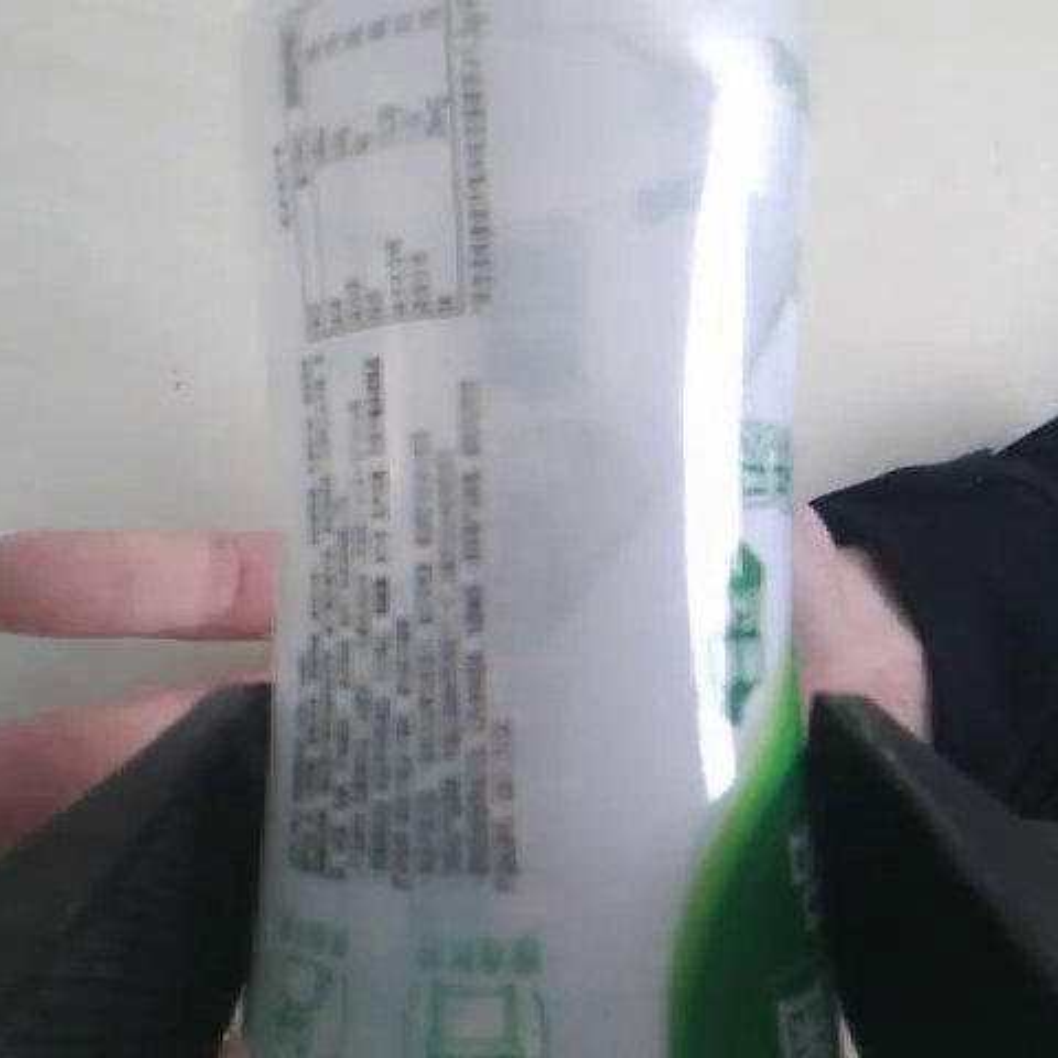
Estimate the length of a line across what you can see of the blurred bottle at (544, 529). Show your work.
Actual span ~ 4.6 cm
Endpoints: (282, 525), (740, 532)
Span in pixels = sqrt((740 - 282)**2 + (532 - 525)**2) = 458 px
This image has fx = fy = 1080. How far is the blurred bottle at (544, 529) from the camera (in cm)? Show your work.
Depth = focal length * actual span / span in pixels = 1080 * 4.6 / 458 = 10.8 cm
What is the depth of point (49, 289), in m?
0.26
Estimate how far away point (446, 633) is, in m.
0.10
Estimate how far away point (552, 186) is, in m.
0.11
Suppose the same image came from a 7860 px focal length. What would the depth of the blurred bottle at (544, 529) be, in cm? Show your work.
Depth = focal length * actual span / span in pixels = 7860 * 4.6 / 458 = 78.9 cm
